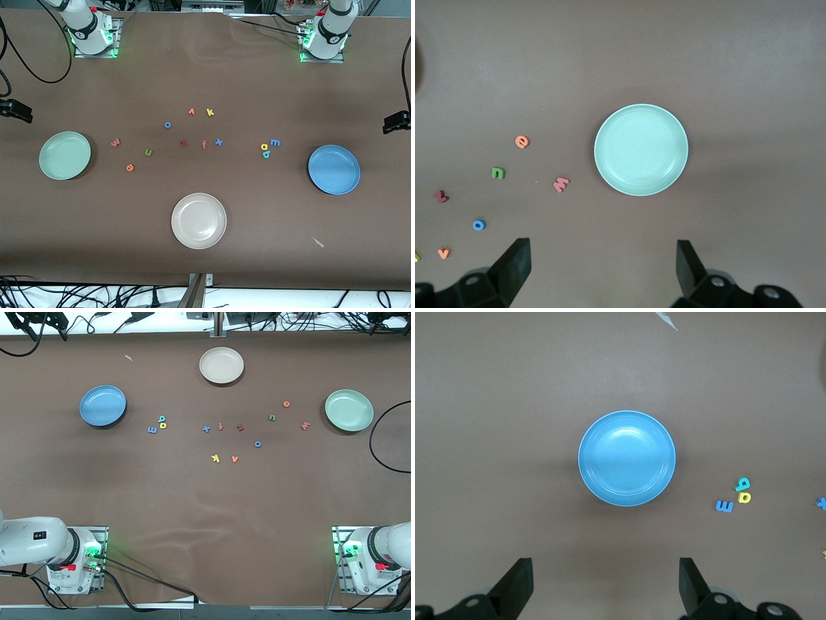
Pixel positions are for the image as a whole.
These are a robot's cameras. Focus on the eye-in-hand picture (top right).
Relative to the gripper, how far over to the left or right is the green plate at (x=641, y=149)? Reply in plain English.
For the green plate at (x=641, y=149): 0.056 metres to the right.
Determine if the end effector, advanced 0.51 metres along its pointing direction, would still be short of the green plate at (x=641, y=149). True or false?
False
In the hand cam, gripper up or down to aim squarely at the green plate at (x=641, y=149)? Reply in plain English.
Should be up.
